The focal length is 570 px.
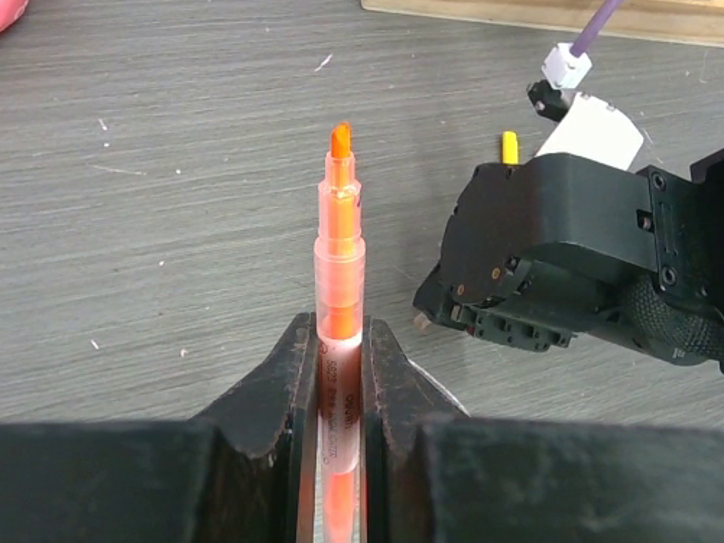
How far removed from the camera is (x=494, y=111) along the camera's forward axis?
503mm

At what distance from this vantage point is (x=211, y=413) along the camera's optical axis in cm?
8.7

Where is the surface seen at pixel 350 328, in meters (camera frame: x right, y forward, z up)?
(-0.003, 0.119, -0.012)

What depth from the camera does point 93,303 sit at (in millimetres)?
370

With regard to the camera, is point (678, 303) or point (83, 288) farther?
point (83, 288)

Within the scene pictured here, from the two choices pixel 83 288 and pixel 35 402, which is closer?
pixel 35 402

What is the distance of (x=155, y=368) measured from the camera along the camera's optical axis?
36.7 centimetres

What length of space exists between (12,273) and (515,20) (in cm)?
47.9

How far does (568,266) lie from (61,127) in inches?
14.63

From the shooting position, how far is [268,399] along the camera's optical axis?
0.090m

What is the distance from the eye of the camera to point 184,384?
36.8 centimetres

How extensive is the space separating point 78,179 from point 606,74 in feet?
1.584

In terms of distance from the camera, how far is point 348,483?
5.96 inches

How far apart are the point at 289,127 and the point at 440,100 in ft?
0.450

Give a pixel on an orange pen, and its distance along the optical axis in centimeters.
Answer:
[340,247], 10.9 centimeters

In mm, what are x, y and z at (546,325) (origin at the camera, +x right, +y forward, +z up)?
(76, 237, -22)

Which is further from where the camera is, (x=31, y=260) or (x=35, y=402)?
(x=31, y=260)

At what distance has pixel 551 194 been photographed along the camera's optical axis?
19.2 centimetres
